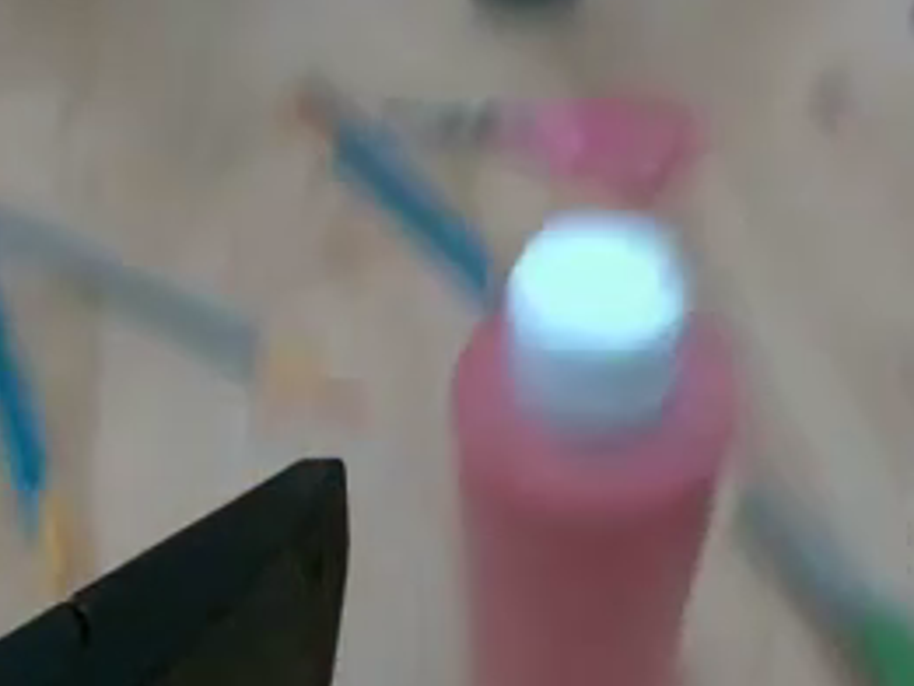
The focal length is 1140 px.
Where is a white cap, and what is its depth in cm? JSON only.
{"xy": [597, 281], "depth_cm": 17.7}
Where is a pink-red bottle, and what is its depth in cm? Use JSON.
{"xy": [597, 369], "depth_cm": 17.4}
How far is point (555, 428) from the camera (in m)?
0.185
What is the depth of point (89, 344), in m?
0.377
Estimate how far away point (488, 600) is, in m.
0.227
